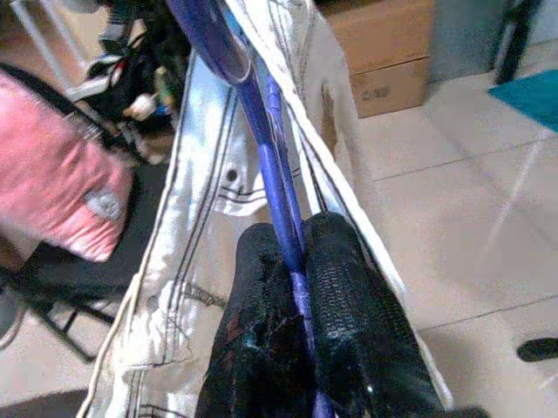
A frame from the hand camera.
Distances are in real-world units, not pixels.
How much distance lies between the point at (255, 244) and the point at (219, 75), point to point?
38 millimeters

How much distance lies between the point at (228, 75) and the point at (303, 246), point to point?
39 millimeters

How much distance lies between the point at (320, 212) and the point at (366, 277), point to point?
24 millimeters

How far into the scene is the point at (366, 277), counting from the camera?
66 millimeters

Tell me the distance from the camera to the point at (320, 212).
86 millimeters

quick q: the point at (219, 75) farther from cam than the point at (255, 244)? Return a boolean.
false

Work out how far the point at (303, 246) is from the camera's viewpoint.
79 millimeters

